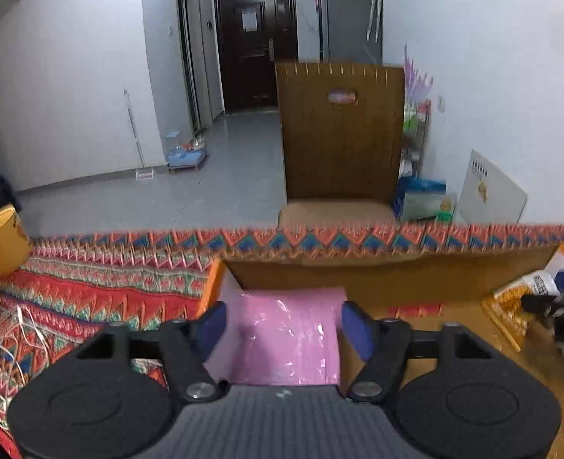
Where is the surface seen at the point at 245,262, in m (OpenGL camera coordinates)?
(-0.026, -0.023, -0.198)

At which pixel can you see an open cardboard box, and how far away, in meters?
[326, 277], 0.204 meters

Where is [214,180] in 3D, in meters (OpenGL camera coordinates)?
(-0.544, 0.396, -2.224)

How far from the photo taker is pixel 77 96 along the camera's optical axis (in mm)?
1934

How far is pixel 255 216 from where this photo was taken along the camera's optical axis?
70.15 inches

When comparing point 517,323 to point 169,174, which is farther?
point 169,174

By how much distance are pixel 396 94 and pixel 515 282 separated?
2.386ft

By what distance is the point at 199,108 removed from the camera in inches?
129.20

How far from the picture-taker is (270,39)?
3.541m

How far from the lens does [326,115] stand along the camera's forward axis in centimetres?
79.5

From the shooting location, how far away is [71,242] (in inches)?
13.46

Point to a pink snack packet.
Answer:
(283,338)

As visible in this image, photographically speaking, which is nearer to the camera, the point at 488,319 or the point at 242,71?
the point at 488,319

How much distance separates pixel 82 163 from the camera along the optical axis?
7.685 feet

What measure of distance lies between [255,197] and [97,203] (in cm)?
141.3

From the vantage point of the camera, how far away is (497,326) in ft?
0.630

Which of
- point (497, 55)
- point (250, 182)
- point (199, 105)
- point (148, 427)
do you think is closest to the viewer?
point (148, 427)

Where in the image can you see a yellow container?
(4,238)

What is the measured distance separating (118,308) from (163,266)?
0.071 m

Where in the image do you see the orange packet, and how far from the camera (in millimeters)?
[515, 300], 195 millimeters

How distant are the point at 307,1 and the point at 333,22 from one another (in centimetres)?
184.0
